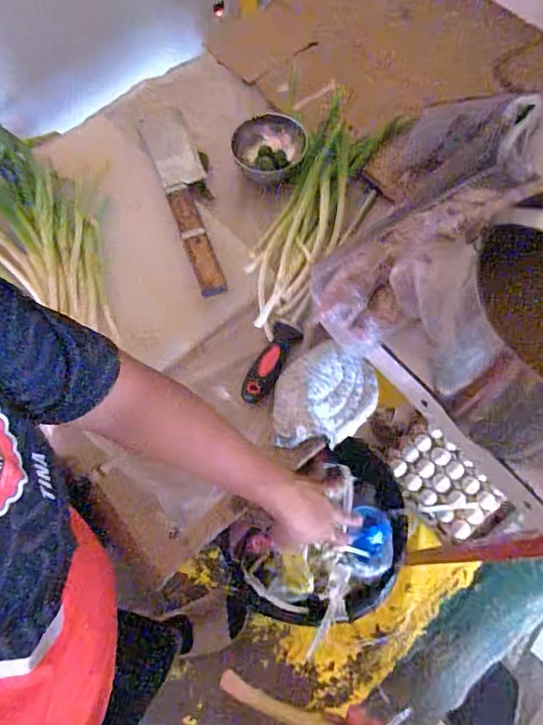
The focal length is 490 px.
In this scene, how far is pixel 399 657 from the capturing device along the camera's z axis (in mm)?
1179

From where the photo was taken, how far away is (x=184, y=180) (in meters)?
0.74

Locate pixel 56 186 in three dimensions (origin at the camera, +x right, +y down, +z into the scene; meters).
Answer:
(-0.328, -0.268, 0.748)

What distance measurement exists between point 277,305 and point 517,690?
1141 millimetres

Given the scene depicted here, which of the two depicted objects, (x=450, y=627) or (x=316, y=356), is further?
(x=450, y=627)

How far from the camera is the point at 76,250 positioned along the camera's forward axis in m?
0.70

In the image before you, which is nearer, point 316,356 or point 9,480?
point 9,480

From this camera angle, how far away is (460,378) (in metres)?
0.53

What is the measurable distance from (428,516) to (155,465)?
2.661ft

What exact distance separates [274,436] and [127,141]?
553 millimetres

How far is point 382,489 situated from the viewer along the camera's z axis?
95.5 centimetres

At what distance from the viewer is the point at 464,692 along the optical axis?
46.35 inches

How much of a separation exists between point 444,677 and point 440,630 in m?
0.11

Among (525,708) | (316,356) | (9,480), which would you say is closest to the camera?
(9,480)

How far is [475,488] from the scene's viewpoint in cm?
115.9

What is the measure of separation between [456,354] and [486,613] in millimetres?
986

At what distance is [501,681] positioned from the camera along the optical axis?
1172 millimetres

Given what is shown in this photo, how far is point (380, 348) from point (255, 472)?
20.0 cm

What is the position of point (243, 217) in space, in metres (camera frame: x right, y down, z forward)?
(-0.043, -0.222, 0.748)

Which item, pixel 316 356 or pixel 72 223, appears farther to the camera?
pixel 72 223

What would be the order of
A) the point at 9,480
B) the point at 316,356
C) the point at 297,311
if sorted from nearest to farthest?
the point at 9,480 < the point at 316,356 < the point at 297,311

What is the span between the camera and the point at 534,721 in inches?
44.76

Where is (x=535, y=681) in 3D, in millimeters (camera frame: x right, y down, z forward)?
(629, 758, 1165)
